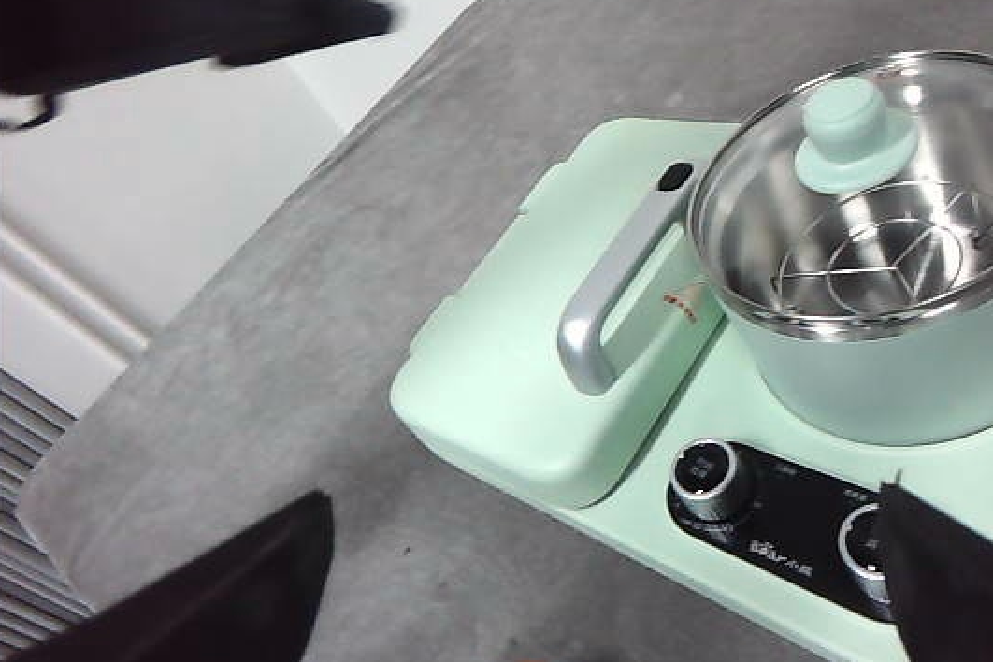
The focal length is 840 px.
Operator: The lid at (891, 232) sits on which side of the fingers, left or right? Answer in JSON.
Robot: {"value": "right"}
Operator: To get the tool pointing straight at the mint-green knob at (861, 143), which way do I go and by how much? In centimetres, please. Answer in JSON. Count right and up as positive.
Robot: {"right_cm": 9.8, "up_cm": 1.6}
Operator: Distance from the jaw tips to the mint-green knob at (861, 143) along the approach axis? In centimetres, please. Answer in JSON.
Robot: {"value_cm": 22.2}
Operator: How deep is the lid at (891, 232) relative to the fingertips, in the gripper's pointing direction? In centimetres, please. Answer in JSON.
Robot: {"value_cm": 28.4}
